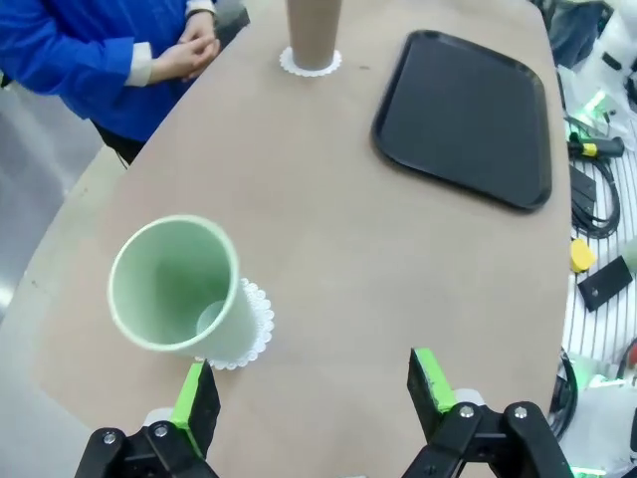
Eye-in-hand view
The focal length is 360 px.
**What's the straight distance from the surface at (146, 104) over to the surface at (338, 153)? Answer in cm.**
39.2 centimetres

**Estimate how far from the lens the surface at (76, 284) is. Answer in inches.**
14.5 inches

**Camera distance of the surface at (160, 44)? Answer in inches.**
21.1 inches

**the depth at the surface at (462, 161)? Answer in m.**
0.443 metres

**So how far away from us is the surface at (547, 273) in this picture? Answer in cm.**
38.2 centimetres

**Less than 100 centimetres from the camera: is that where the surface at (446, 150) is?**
Yes

